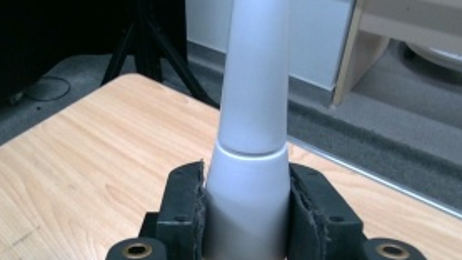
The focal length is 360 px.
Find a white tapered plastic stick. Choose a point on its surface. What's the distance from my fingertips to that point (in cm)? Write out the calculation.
Where the fingertips would meet: pixel (239, 190), depth ≈ 11.2 cm
White tapered plastic stick: pixel (249, 179), depth ≈ 8.4 cm
Forward = object depth − fingertip depth = 8.4 − 11.2 = -2.8 cm
Right of the fingertips ≈ 0.0 cm
Down from the fingertips ≈ -0.4 cm
Total distance = √(forward² + right² + down²) = √((-2.8)² + 0.0² + (-0.4)²) = 2.8 cm
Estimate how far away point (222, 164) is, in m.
0.085
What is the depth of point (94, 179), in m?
0.407
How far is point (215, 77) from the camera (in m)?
1.610
